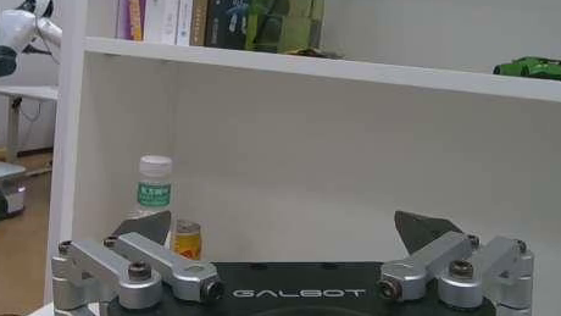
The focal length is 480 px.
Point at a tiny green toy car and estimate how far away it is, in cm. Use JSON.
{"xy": [540, 67], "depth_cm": 46.6}
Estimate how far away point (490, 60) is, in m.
0.648
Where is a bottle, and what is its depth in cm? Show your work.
Location: (285, 12)
Opposite edges: (249, 6), (323, 12)
Size in pixels = √((323 - 249)² + (12 - 6)²) = 74 px
Real size ≈ 9.7 cm
Depth = focal length × real size / size in pixels = 480 × 9.7 / 74 = 62.9 cm
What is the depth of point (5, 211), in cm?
288.5
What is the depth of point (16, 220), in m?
2.911
